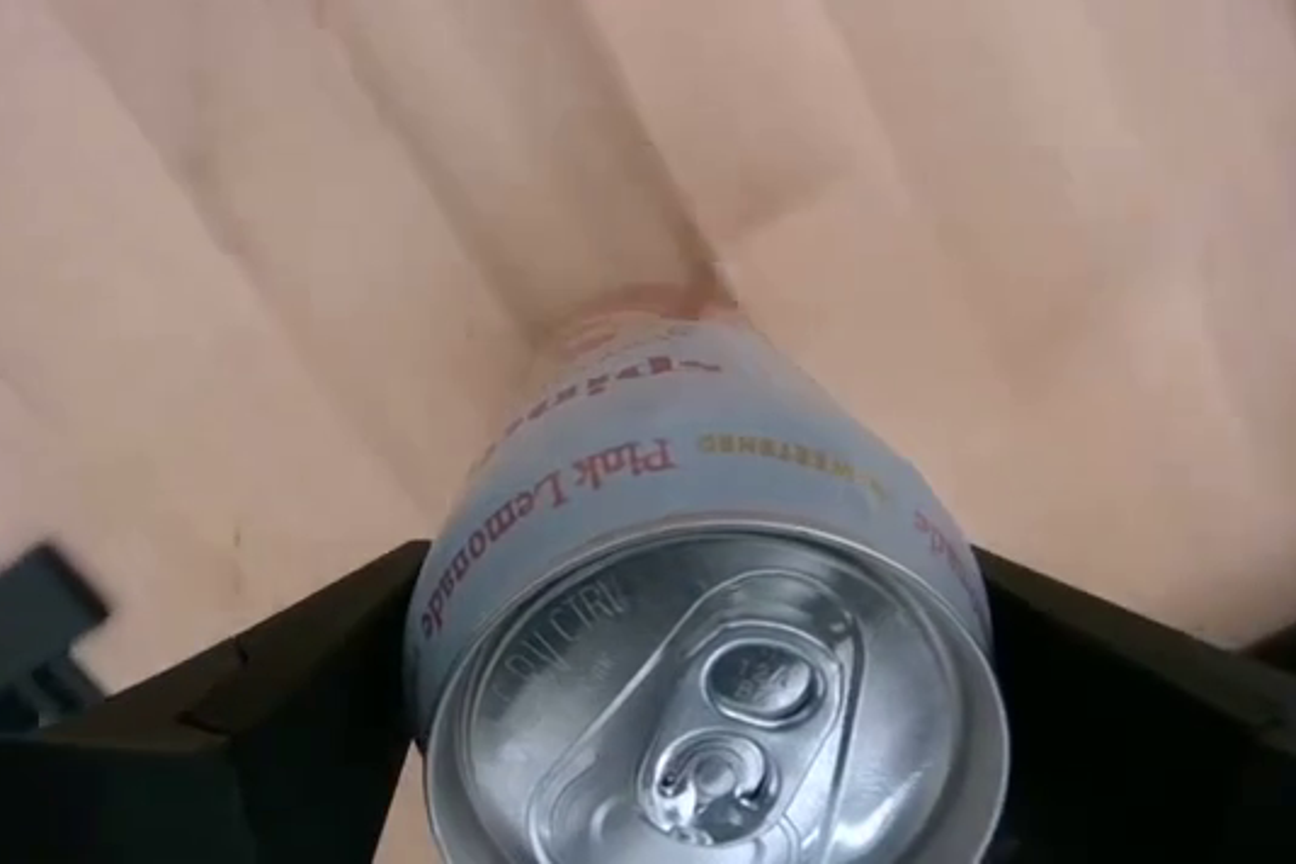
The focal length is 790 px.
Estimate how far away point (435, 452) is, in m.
0.184
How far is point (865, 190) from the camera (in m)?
0.168
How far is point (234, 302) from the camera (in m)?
0.174
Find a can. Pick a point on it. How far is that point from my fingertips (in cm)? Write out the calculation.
Where the fingertips would meet: at (693, 566), depth: about 10.9 cm
Can: at (700, 651), depth: about 7.6 cm
Ahead = object depth - fingertip depth = 7.6 - 10.9 = -3.3 cm
Right of the fingertips: about -0.3 cm
Down from the fingertips: about 0.3 cm
Total distance = sqrt(ahead^2 + right^2 + down^2) = sqrt((-3.3)^2 + (-0.3)^2 + 0.3^2) = 3.3 cm
